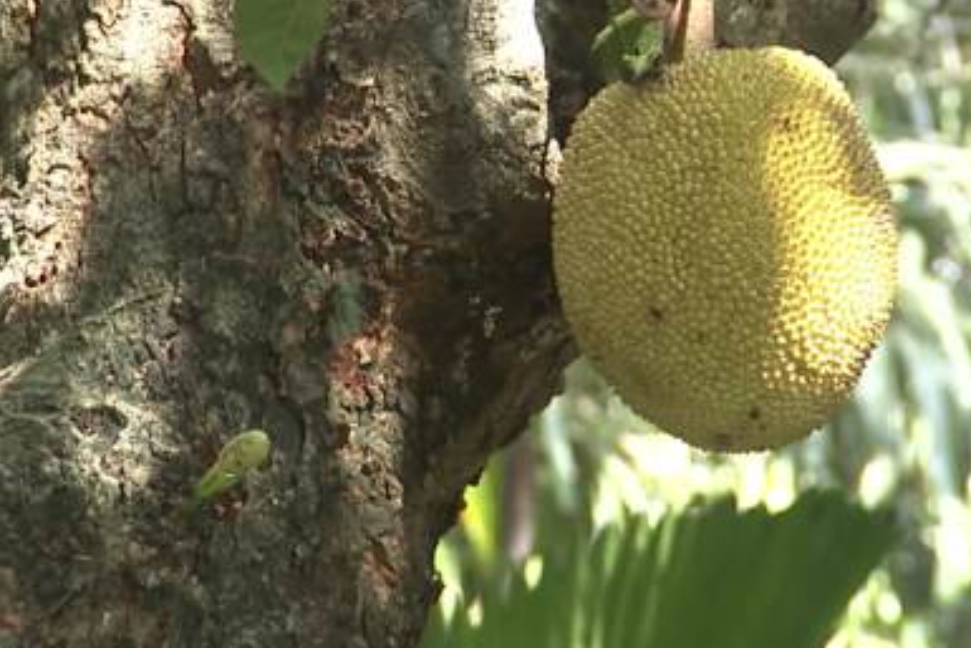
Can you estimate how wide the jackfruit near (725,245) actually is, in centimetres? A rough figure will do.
Around 22 centimetres across.
